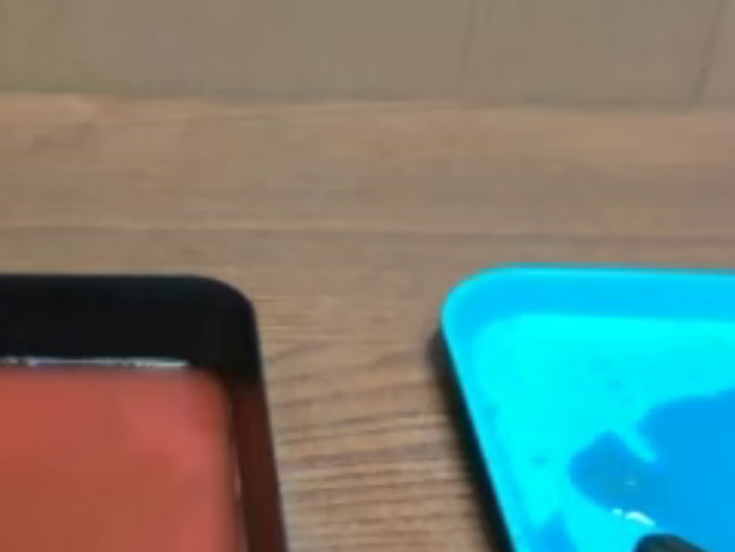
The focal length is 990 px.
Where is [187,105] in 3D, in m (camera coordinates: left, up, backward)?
(0.109, 0.104, -0.593)

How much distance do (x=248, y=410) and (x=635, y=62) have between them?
411 mm

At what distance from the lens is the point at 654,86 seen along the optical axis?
26.06 inches

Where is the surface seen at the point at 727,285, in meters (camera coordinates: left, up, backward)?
(-0.144, -0.003, -0.454)

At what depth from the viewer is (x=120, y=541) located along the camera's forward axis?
0.303 metres

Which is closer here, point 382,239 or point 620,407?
point 620,407

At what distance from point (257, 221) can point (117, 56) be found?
18.4cm

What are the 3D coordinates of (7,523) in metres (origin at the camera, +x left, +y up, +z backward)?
(0.113, -0.079, -0.300)

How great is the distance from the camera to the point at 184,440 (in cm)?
34.5

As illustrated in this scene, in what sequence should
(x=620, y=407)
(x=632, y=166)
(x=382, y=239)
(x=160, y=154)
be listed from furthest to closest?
1. (x=632, y=166)
2. (x=160, y=154)
3. (x=382, y=239)
4. (x=620, y=407)

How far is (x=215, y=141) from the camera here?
0.555 m

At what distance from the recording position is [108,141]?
54.2 cm

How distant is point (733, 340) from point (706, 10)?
276 millimetres

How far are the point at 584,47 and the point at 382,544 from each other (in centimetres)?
40.8

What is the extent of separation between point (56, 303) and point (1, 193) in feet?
0.524

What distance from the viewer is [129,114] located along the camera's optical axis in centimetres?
57.7

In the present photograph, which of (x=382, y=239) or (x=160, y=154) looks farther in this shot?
(x=160, y=154)

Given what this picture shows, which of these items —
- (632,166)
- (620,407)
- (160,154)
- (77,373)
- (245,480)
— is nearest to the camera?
(245,480)

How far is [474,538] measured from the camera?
1.090 feet

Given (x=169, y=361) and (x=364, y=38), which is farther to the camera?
(x=364, y=38)

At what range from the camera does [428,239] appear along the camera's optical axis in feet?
1.599

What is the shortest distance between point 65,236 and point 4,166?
0.084 metres

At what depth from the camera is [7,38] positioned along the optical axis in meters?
0.578
